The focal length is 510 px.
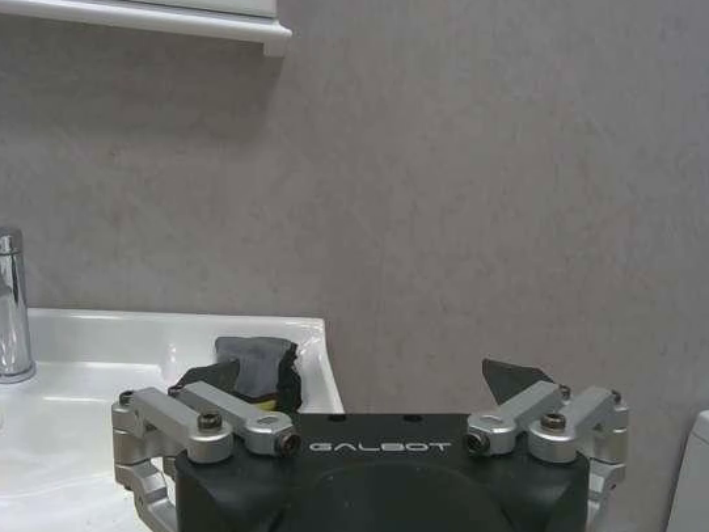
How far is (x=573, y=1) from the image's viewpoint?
2.378ft

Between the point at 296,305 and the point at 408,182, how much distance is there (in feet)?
0.80

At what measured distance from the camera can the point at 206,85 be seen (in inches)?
26.06

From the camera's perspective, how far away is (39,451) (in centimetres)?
59.3

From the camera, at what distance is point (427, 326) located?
2.657ft

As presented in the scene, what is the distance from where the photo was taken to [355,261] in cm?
76.2

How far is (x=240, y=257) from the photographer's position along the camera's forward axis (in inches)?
28.59

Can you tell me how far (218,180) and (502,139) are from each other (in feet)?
1.37

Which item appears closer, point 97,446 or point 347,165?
point 97,446

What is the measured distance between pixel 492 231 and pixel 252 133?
386 mm

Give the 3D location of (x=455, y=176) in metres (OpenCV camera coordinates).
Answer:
(0.149, -0.134, 0.757)

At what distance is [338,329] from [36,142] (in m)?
0.49

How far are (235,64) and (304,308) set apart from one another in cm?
35.6

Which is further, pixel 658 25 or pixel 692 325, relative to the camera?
pixel 692 325

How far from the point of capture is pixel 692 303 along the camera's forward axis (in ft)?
2.88

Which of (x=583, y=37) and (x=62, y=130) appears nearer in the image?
(x=62, y=130)

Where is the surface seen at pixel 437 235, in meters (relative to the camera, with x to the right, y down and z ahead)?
(0.124, -0.047, 0.775)

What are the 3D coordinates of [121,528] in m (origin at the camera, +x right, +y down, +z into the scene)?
(-0.254, 0.286, 0.549)

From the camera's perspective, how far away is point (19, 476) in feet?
1.92

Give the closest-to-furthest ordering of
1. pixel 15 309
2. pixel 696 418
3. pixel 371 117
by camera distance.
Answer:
pixel 15 309, pixel 371 117, pixel 696 418

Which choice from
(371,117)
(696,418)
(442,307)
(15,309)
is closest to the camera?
(15,309)

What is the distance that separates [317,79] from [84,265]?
41.1 cm

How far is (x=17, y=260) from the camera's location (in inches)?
23.20
